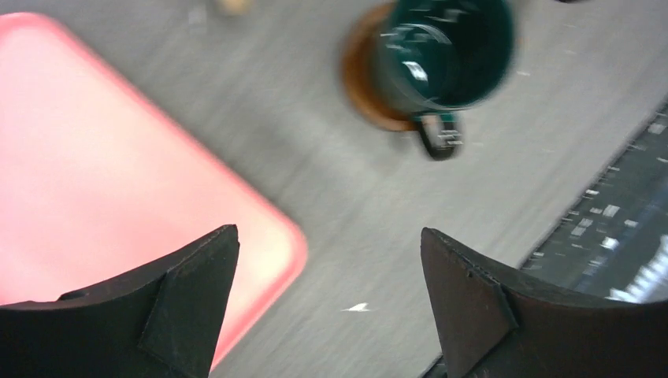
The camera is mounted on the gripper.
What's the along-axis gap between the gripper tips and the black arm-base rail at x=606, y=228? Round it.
11 centimetres
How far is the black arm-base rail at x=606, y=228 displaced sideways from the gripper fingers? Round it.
right by 28 centimetres
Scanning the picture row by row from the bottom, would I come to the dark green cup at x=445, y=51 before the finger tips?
no
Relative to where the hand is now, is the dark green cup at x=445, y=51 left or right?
right
